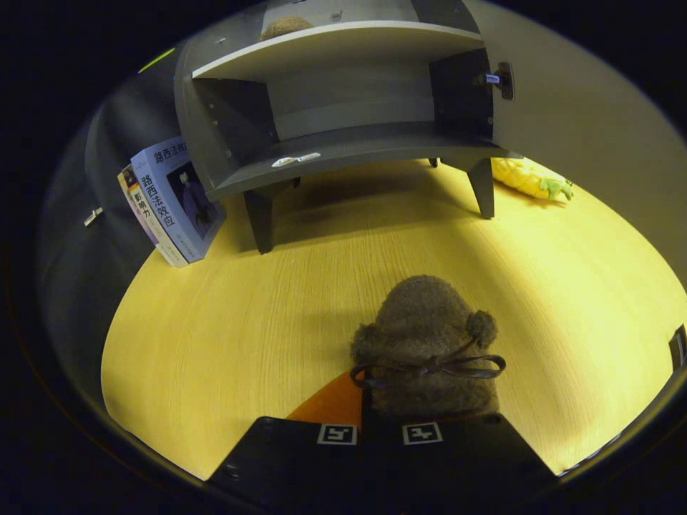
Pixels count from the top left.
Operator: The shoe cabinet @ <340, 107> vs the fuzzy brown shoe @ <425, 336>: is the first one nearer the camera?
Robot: No.
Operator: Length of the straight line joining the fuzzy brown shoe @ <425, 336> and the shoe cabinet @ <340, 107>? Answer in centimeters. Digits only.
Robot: 48.5
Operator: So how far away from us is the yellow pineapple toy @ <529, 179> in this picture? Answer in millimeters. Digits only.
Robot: 281
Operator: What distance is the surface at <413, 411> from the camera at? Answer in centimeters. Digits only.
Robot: 7.8
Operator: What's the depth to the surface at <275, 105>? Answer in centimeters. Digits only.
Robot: 37.3
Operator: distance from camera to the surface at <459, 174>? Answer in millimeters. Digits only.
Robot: 389
